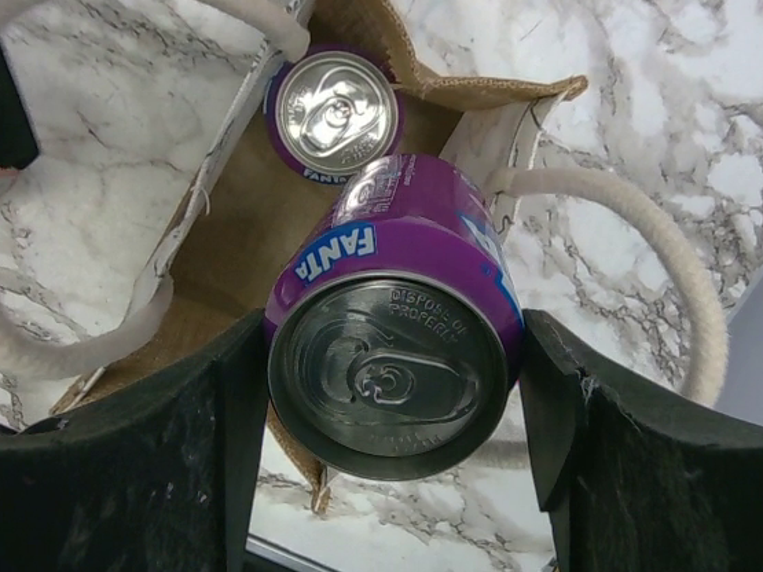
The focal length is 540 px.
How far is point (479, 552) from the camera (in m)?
0.442
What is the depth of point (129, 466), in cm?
6.7
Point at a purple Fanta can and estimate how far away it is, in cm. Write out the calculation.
Location: (395, 323)
Opposite edges: (300, 249), (505, 400)
Apparent span = √((505 − 300)² + (400 − 249)²) = 255 px
Actual span ≈ 5.8 cm
Depth = focal length × actual span ÷ apparent span = 540 × 5.8 ÷ 255 = 12.3 cm
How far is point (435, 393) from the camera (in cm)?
12.2
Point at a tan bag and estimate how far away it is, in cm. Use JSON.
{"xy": [226, 264], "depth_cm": 35.0}
